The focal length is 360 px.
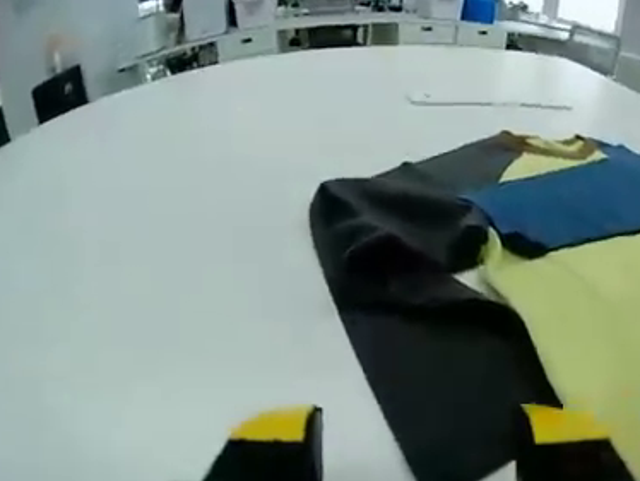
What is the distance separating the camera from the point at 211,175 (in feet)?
1.230

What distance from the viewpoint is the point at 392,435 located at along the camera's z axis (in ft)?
0.477

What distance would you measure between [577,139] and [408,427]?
0.431 m

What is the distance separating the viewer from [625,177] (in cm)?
28.5

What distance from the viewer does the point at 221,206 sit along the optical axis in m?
0.321

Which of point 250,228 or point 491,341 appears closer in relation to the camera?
point 491,341

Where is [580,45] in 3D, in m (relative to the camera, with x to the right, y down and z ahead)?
(1.860, -1.577, 1.940)

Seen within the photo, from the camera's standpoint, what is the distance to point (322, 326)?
20.2 centimetres

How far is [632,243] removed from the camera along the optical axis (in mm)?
213

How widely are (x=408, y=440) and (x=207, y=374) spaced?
4.41 inches

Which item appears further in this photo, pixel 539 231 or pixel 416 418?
pixel 539 231

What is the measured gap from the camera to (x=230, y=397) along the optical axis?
17.3cm

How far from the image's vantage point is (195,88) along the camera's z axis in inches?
29.92

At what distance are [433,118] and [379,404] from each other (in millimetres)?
390

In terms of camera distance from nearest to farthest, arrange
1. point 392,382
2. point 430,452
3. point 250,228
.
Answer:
point 430,452 < point 392,382 < point 250,228

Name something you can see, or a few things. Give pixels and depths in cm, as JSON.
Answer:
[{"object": "white table", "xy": [108, 267], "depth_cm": 27.5}]

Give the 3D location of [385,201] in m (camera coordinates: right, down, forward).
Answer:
(0.048, -0.029, 0.265)

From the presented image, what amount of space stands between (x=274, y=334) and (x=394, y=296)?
0.073 metres
